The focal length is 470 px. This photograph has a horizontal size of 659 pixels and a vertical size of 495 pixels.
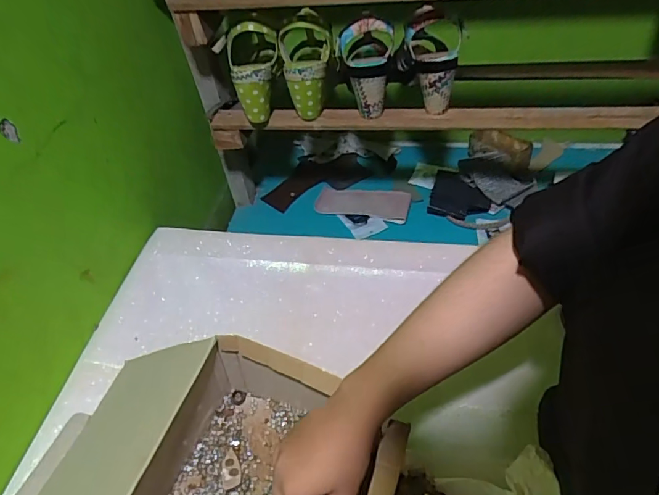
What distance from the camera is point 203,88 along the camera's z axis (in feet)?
2.54

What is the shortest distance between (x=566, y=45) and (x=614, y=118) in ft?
0.70

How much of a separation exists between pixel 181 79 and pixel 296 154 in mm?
348

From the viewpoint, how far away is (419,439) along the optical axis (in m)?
0.49

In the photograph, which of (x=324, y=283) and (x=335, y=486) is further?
(x=324, y=283)

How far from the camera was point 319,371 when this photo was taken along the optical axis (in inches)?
17.56

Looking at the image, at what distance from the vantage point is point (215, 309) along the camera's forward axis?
0.64m

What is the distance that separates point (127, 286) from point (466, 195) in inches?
24.51

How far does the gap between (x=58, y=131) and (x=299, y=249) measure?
0.33 m

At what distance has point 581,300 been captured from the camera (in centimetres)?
28.2

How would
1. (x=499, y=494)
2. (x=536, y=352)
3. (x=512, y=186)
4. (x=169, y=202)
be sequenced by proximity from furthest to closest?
(x=512, y=186) → (x=169, y=202) → (x=536, y=352) → (x=499, y=494)

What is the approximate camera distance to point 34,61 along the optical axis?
47.9 centimetres

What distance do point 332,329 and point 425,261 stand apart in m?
0.16

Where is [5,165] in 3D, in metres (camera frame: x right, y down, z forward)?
(-0.327, -0.082, 0.474)

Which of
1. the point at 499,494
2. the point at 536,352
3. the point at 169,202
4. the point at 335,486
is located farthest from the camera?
the point at 169,202

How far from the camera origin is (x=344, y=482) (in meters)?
0.37

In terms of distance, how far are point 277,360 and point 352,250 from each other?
25.1 centimetres

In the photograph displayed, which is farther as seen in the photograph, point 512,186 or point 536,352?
point 512,186

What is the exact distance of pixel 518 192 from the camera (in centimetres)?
90.8

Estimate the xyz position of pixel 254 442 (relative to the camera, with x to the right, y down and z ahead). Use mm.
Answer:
(-80, 209, 501)

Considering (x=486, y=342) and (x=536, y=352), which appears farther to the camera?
(x=536, y=352)

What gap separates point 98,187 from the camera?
1.997 ft

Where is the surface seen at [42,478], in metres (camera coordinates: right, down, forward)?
(-0.305, 0.245, 0.498)
